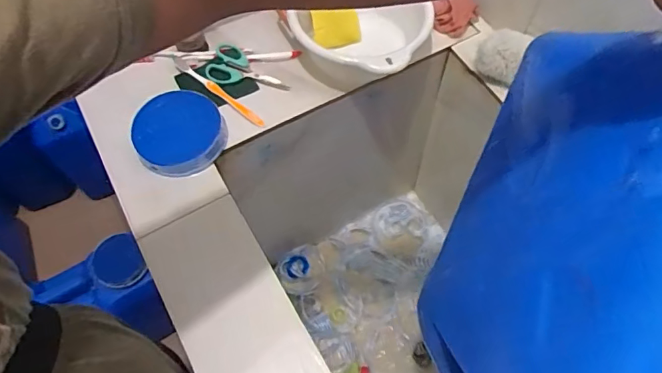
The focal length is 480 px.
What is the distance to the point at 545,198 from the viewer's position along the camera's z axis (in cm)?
39.5

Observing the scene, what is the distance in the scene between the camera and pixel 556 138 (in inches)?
15.82

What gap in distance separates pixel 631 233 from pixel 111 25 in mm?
332

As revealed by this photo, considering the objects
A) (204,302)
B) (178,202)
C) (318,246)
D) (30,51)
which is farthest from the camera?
(318,246)

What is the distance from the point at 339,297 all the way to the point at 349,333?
0.233 feet

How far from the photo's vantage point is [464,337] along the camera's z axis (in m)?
0.46

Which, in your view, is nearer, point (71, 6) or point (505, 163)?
point (71, 6)

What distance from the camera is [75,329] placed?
0.39 meters

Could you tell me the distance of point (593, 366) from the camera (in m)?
0.33

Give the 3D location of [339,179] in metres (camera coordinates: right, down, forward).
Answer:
(0.017, -0.013, 0.888)

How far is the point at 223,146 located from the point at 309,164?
0.18 metres

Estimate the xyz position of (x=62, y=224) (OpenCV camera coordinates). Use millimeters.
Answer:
(-880, 126, 1578)

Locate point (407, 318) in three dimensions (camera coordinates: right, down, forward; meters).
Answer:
(0.151, 0.260, 0.949)

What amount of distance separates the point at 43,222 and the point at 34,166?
24.9 cm

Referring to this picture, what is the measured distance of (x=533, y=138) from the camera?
1.431 ft

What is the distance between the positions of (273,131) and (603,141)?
1.425ft

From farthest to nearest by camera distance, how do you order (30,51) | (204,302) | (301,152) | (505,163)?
(301,152) → (204,302) → (505,163) → (30,51)

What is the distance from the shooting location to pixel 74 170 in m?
1.43

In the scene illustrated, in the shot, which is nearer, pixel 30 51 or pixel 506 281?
pixel 30 51

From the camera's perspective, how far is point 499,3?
0.74 metres

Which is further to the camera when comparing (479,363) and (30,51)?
(479,363)

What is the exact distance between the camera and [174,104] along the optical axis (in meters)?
0.64

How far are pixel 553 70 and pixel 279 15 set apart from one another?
460 mm
